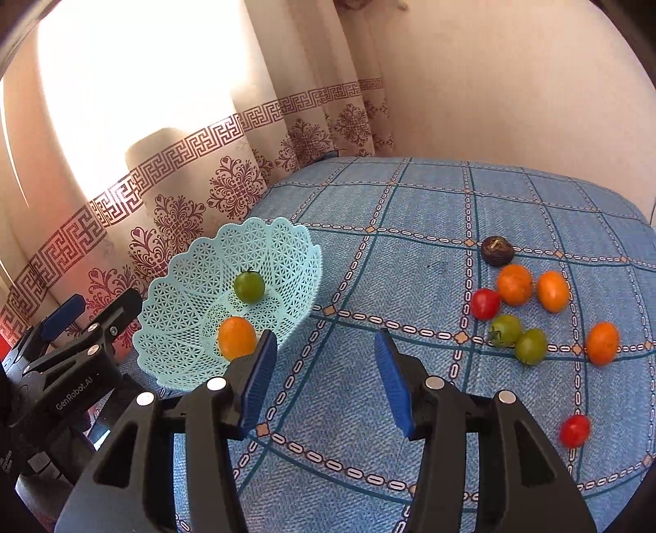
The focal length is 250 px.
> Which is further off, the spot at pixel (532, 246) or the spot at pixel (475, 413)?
spot at pixel (532, 246)
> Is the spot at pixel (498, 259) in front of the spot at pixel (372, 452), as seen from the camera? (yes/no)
No
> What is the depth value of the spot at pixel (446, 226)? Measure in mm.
294
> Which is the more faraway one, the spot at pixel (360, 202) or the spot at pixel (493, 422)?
spot at pixel (360, 202)
